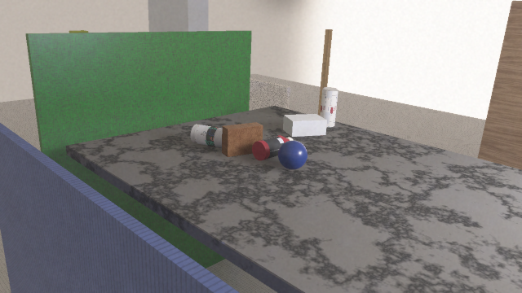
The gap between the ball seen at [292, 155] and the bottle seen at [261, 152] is 33 mm.
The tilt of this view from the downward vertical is 72°.
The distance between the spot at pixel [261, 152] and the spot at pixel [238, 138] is 76 mm.
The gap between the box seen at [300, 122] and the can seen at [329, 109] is 27 mm.
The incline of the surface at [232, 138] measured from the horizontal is 90°.
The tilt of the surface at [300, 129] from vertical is 0°.
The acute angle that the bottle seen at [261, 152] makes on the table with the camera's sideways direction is 45°.
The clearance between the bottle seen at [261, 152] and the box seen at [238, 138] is 15 mm.
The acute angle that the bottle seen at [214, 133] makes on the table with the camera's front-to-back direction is 69°.
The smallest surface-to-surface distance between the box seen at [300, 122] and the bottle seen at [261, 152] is 130 mm.
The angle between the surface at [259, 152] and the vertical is 0°.
